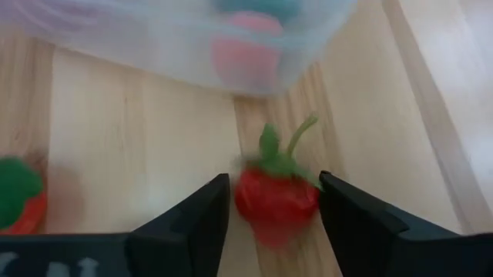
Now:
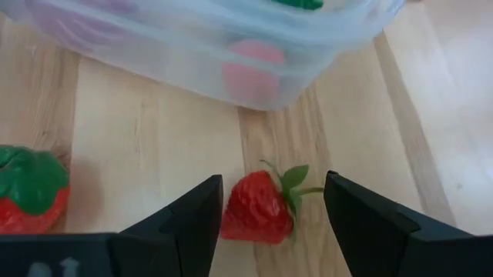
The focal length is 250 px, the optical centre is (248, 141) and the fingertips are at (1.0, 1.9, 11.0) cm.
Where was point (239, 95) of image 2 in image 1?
[230, 79]
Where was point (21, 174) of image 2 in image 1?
out of view
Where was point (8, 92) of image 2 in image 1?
out of view
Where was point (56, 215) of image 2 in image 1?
[32, 224]
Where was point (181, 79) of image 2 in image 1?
[165, 66]
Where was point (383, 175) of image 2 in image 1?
[403, 165]
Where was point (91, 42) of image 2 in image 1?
[64, 29]
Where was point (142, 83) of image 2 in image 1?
[124, 74]
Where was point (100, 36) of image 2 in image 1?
[73, 21]
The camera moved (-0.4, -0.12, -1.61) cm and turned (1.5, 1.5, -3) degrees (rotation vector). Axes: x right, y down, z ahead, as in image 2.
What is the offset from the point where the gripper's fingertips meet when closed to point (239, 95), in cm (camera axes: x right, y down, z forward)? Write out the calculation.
In image 1: (230, 79)
Lens distortion: small
Corrected for the turn = (230, 79) rotated by (-1.5, -1.5, 3) degrees = (227, 85)
Parallax in x = 227 - 239 = -12 px
Pixels from centre = 227 - 248 = -21 px
Depth = (focal length * move right - pixels from centre * move ahead) / parallax = (250 * (-0.4) - (-21) * (-1.61)) / (-12) = (-100 - 33.81) / (-12) = -133.81 / (-12) = 11.2 cm
Right of the camera = (x - centre x) * depth / focal length = (239 - 248) * 11.2 / 250 = -0.4 cm
Down from the camera = (y - centre y) * depth / focal length = (95 - 141) * 11.2 / 250 = -2.1 cm
From the fingertips = (right, down, depth) - fingertips = (-0.4, -2.1, 11.2) - (1.0, 1.9, 11.0) = (-1.4, -4.0, 0.2) cm
Between the fingers? no
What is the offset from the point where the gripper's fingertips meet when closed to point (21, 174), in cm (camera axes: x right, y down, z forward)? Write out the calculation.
In image 1: out of view, so can't triangulate
Estimated depth: about 9.1 cm
Right of the camera = (x - centre x) * depth / focal length = (21 - 248) * 9.1 / 250 = -8.3 cm
Down from the camera = (y - centre y) * depth / focal length = (174 - 141) * 9.1 / 250 = 1.2 cm
From the fingertips = (right, down, depth) - fingertips = (-8.3, 1.2, 9.1) - (1.0, 1.9, 11.0) = (-9.3, -0.7, -1.9) cm
Between the fingers? no
